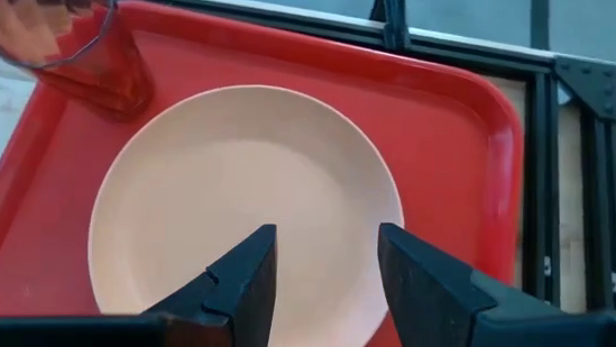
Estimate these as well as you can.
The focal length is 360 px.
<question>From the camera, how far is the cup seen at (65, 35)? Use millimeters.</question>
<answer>292 millimeters</answer>
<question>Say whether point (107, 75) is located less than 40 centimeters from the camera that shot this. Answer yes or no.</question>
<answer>yes</answer>
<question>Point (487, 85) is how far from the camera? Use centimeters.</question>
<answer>34.7 centimeters</answer>
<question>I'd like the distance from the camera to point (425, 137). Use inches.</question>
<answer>13.9 inches</answer>
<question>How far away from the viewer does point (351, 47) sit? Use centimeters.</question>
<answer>35.4 centimeters</answer>
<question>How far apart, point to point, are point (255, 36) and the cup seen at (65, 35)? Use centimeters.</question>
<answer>16.3 centimeters</answer>
